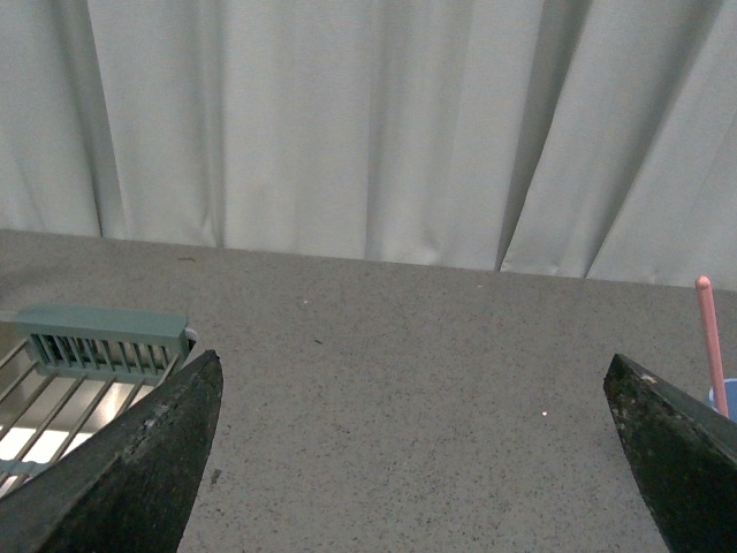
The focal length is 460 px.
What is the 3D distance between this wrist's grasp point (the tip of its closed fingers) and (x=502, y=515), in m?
0.319

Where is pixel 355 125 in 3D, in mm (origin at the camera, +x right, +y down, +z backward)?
(-15, -192, -554)

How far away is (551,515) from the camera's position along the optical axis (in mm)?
361

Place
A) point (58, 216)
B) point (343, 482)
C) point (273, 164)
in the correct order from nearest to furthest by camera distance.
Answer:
point (343, 482)
point (273, 164)
point (58, 216)

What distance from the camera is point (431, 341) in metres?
0.523

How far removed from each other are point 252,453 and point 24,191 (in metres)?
0.544

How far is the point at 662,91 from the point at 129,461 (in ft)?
2.108

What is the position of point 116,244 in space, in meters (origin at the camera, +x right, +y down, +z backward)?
(-0.362, -0.056, -0.659)

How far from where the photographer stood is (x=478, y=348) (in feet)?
1.706

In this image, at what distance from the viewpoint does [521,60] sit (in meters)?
0.498

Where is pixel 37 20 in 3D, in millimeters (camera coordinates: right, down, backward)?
(-383, -306, -529)

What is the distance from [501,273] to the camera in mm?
657

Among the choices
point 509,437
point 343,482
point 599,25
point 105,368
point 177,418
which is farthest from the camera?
point 105,368

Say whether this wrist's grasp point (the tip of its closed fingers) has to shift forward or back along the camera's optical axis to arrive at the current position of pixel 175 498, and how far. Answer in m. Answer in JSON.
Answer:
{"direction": "back", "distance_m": 0.021}

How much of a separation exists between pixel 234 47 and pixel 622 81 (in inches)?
17.42

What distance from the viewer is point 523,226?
61.0 centimetres

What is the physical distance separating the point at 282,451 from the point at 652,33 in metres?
0.571

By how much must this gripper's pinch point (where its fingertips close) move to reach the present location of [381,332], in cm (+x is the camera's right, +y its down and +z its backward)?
(0.6, 3.7, -42.9)

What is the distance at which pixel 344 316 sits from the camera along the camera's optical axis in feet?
1.809

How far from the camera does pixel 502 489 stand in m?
0.377

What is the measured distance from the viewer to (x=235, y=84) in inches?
21.34

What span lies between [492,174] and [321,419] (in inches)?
14.24

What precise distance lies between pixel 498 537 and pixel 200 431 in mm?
330

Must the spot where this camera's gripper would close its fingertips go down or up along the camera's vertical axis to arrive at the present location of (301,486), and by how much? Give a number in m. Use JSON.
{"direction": "down", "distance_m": 0.143}

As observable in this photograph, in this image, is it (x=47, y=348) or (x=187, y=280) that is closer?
(x=47, y=348)

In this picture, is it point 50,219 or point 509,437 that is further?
point 50,219

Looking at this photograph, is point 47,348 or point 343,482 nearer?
point 343,482
